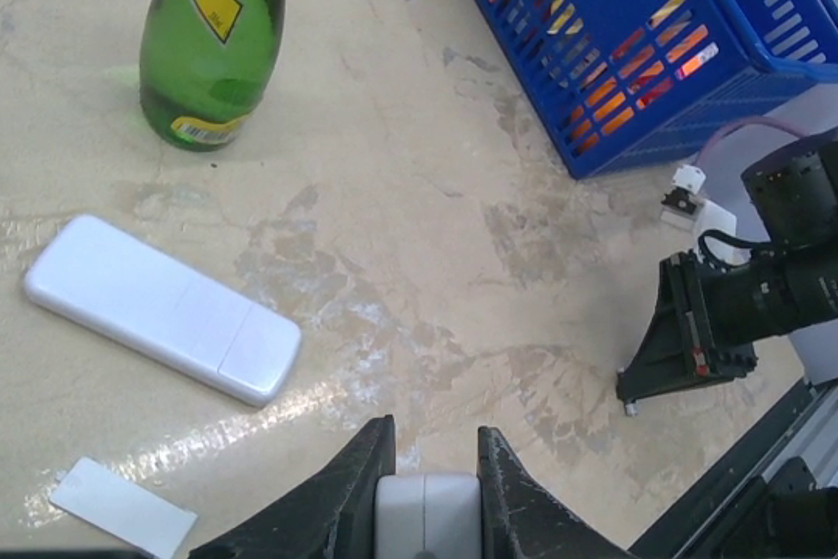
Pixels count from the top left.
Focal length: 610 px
Can you estimate how wide the white remote @ (103, 278) actually is? No need to be exact. Spell it out.
=> Five centimetres
What distance is the green bottle @ (216, 11) from the camera at? No need to be exact. Spell it out.
=> Twenty-nine centimetres
Could you estimate how far the white remote @ (103, 278) is from the camera? No need to be exact. Spell it out.
=> Thirty-one centimetres
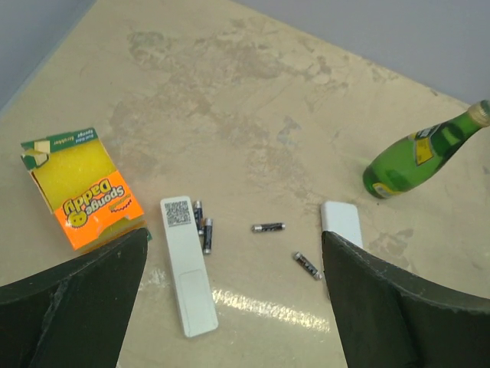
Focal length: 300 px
What distance is the green bottle @ (419, 155) from the camera at? No need to be exact. Spell it out.
=> Thirty-seven centimetres
Could you estimate how far the white remote @ (193, 289) is from the camera? No need to be exact. Spell it out.
=> Thirty-one centimetres
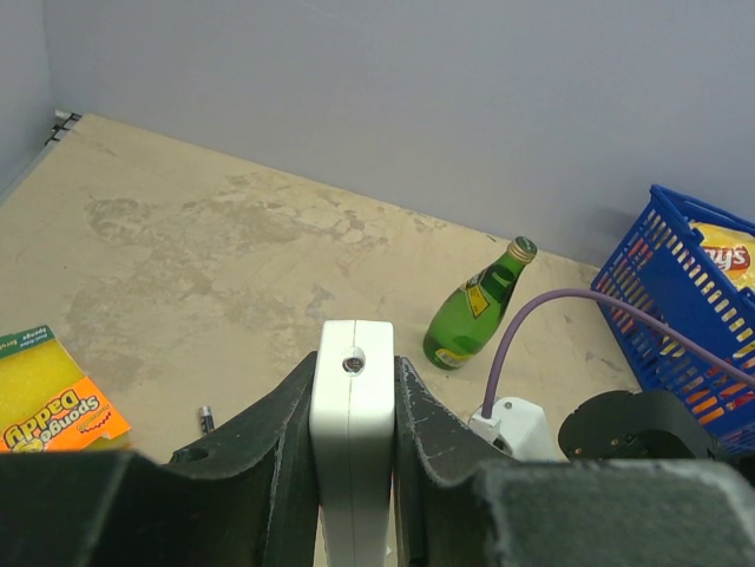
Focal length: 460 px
What distance is the white remote @ (352, 412) from the camera at? No need to be exact. Spell it out.
=> Ten centimetres
Could you estimate how far the blue basket @ (658, 271) is from the camera? No need to be exact. Spell it out.
=> Sixty-nine centimetres
